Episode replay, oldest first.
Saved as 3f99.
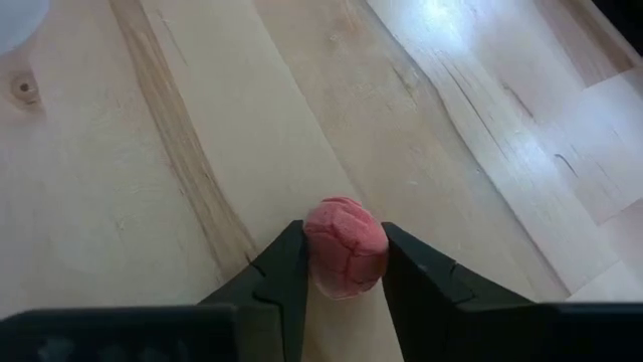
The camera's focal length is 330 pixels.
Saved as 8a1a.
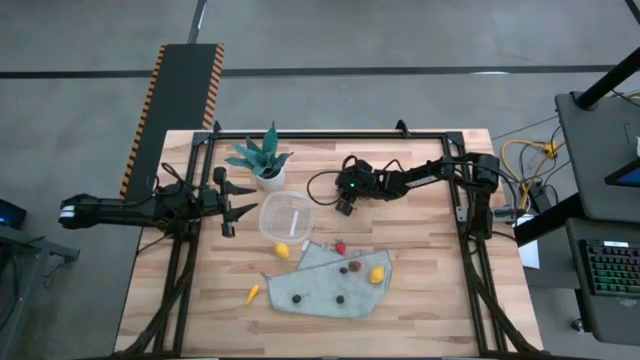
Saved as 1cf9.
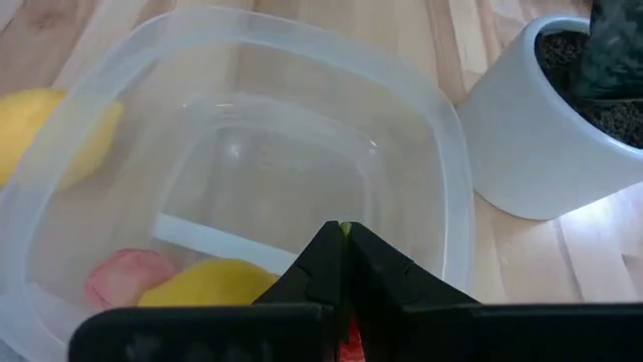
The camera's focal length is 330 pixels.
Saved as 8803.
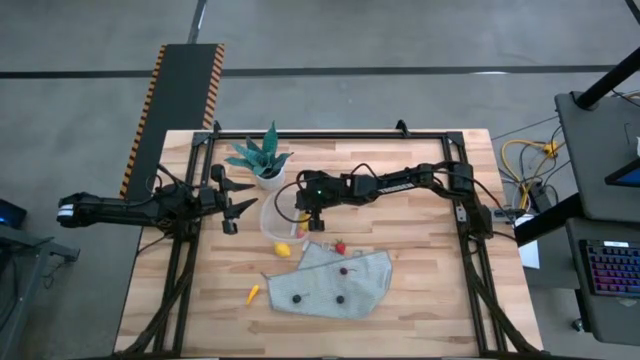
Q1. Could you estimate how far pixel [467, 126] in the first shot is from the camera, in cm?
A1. 13.7 centimetres

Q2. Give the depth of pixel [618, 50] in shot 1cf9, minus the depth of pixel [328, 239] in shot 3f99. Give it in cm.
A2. 4.5 centimetres

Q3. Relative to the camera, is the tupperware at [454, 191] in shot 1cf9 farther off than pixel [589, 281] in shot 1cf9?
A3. no

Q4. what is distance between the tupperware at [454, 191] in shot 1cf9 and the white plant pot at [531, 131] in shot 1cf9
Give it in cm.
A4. 5.1 centimetres

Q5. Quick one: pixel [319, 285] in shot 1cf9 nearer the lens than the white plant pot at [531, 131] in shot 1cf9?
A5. yes

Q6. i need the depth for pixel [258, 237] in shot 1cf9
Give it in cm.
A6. 16.2 centimetres

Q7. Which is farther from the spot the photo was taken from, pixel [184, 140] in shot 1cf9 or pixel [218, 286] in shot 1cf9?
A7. pixel [184, 140] in shot 1cf9

